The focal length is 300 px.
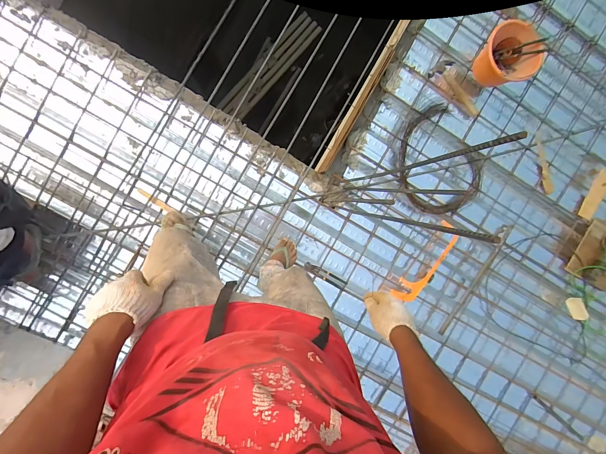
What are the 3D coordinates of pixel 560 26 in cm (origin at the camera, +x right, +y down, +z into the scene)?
(137.3, -107.2, 158.1)

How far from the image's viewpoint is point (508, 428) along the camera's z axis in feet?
5.511

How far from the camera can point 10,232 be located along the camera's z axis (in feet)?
3.473

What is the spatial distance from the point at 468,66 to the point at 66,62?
186.5cm

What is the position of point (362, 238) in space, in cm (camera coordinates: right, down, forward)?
(29.1, 5.5, 145.5)

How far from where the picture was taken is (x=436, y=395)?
16.33 inches

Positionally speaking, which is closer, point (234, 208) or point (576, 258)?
point (234, 208)

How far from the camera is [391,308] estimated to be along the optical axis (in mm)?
592

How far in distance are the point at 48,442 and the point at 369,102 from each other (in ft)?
4.886

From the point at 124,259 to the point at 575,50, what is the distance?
258.0 cm

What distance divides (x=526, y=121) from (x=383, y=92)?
2.725 feet

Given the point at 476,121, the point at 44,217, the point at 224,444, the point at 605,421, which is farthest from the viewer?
the point at 605,421

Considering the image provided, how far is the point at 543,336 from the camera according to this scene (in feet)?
5.374

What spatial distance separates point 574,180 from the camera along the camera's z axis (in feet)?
5.738

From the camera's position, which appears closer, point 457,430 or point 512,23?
point 457,430

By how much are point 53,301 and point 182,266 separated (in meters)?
1.153

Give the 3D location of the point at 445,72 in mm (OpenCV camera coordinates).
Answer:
(708, -765, 1468)

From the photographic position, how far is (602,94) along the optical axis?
1.726 metres

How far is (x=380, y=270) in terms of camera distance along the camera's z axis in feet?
4.954

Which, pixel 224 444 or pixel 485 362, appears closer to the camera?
pixel 224 444

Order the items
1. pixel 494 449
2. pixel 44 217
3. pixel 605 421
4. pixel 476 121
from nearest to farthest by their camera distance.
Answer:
pixel 494 449
pixel 44 217
pixel 476 121
pixel 605 421

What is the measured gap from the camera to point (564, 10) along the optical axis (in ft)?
5.161

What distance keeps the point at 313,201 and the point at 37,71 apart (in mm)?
1283
